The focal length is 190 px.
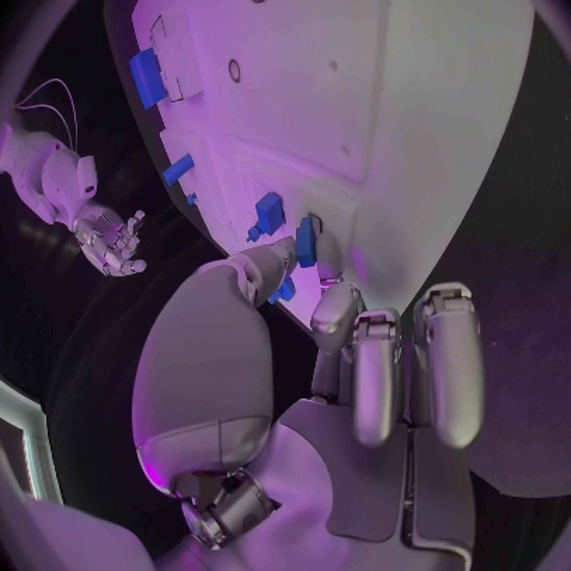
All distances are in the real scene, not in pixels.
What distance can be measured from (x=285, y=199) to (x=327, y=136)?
0.056m

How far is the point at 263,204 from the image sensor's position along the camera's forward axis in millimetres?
130

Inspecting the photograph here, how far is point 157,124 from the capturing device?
0.890 ft

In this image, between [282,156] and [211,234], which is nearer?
[282,156]

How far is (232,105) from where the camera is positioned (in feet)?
0.358

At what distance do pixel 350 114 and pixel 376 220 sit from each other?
0.048 metres

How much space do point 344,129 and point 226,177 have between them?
0.510 feet

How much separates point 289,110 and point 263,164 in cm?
5.0

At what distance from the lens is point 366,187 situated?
87 mm

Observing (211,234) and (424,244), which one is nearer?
(424,244)

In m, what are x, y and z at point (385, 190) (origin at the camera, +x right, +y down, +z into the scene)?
(0.048, -0.038, 0.080)

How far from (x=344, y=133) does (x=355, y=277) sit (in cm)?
8.5

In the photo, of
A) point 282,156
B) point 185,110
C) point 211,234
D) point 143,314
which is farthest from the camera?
point 143,314

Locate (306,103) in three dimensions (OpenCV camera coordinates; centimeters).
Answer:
(0.8, -7.0, 7.5)

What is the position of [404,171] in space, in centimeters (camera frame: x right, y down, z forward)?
(5.2, -4.1, 6.8)

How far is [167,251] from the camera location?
2.539 ft

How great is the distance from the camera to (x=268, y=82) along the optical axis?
7.9 centimetres

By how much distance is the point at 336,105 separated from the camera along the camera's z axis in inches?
2.61

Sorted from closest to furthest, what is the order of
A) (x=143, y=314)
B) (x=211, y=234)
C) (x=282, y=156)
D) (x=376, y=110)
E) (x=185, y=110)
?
1. (x=376, y=110)
2. (x=282, y=156)
3. (x=185, y=110)
4. (x=211, y=234)
5. (x=143, y=314)

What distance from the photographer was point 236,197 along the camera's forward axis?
20.0cm

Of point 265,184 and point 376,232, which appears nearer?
point 376,232

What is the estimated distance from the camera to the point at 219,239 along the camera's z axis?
0.363 metres

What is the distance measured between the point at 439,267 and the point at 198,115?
0.759ft
